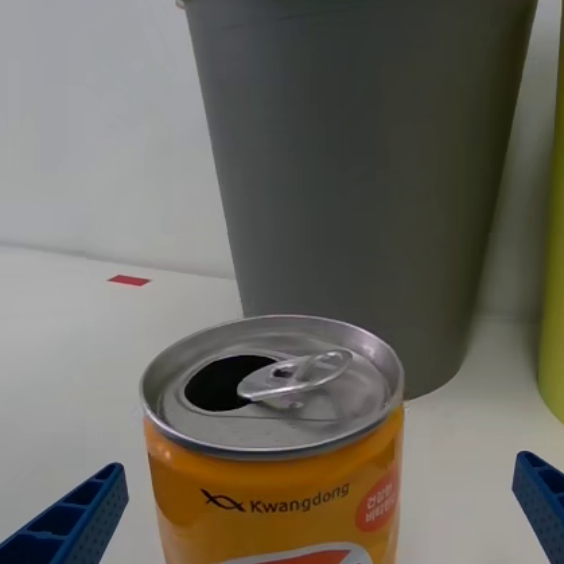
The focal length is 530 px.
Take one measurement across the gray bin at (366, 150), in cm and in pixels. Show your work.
Real size ≈ 16.7 cm
Opposite edges: (211, 131), (496, 193)
Size in the image = √((496 − 211)² + (193 − 131)²) = 292 px
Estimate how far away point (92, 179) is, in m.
0.566
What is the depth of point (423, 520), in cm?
24.2
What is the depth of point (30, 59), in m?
0.529
